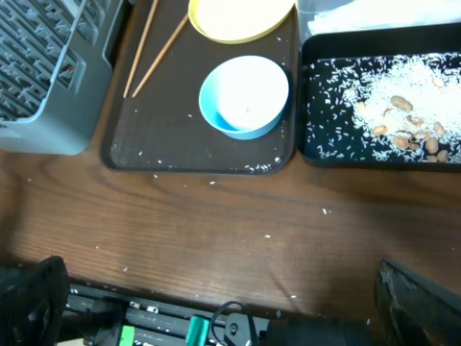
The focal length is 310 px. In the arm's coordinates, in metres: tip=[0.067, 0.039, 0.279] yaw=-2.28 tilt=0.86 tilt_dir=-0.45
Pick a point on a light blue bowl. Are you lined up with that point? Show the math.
Light blue bowl: at (244, 87)
Going straight down, the gripper lands at: (292, 297)
Error right in the picture ≈ -0.042 m
Error up in the picture ≈ 0.280 m
Picture right, in the arm's axes = (cos(yaw), sin(yaw)) = (cos(-2.28), sin(-2.28)) = (-0.651, -0.759)
Picture up, in the arm's axes = (-sin(yaw), cos(yaw)) = (0.759, -0.651)
Move = error right · picture right + error up · picture up = -0.042 · (-0.651, -0.759) + 0.280 · (0.759, -0.651) = (0.240, -0.150) m
New position = tip + move = (0.067, 0.039) + (0.240, -0.150) = (0.307, -0.111) m
Distance to move = √(0.240² + (-0.150)²) = 0.283 m
Lined up (within 0.02 m)? 0.283 ≥ 0.02, so no
